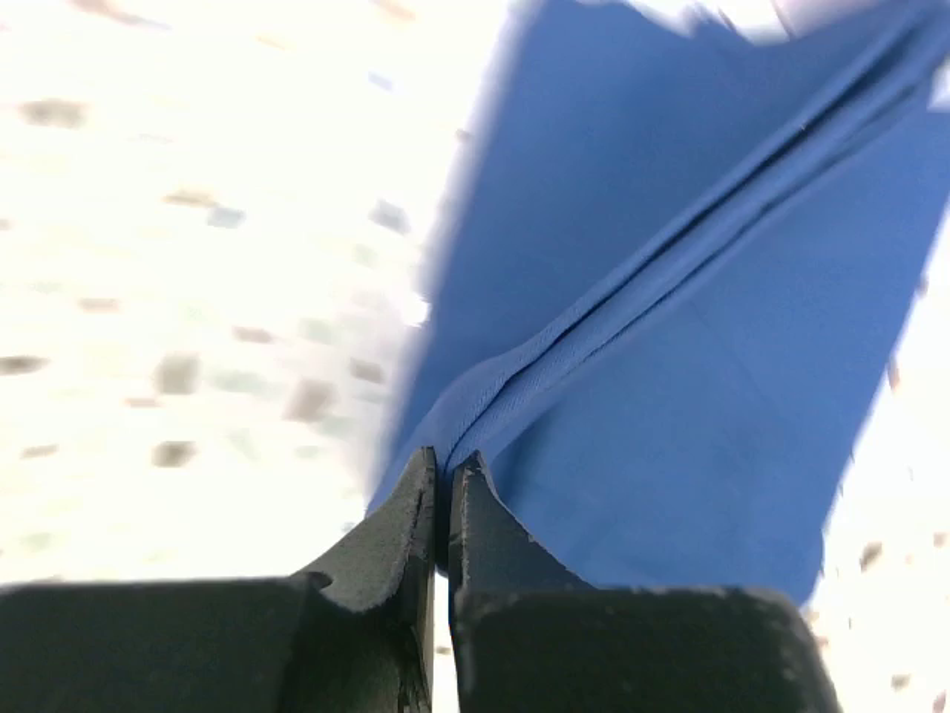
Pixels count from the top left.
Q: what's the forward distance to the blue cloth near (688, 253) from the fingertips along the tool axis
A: About 18.8 cm along the axis.
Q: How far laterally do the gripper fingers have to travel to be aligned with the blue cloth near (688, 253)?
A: About 12.7 cm right.
